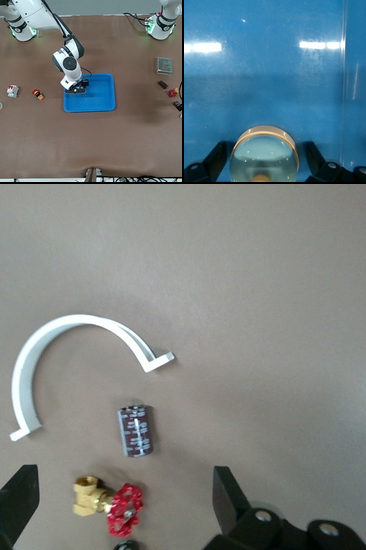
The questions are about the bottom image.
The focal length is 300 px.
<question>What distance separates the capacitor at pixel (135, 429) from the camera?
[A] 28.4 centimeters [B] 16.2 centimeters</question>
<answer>A</answer>
